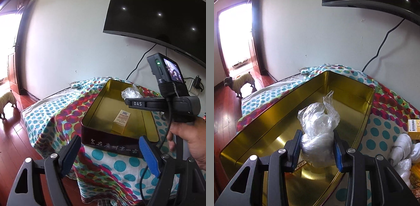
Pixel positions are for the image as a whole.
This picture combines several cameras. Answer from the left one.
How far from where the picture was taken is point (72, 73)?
781mm

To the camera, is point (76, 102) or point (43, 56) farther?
point (43, 56)

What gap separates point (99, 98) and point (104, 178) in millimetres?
250

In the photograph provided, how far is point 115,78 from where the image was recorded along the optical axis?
1.898 ft

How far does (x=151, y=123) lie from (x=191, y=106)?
5.38 inches

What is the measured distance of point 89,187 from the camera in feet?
0.751

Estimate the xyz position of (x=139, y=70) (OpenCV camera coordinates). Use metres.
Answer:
(0.219, -0.201, 0.547)

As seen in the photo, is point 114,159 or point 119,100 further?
point 119,100

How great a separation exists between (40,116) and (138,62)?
2.098 ft

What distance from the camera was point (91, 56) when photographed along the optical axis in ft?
2.141

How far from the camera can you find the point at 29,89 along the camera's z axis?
136.2 centimetres

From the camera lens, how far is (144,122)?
0.272 meters

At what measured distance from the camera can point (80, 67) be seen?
72.5cm

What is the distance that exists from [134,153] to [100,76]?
0.595 meters

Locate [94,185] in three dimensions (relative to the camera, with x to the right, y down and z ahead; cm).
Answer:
(-3.4, 25.8, 22.6)

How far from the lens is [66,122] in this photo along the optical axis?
23.8 cm

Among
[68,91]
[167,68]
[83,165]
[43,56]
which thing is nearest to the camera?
[167,68]
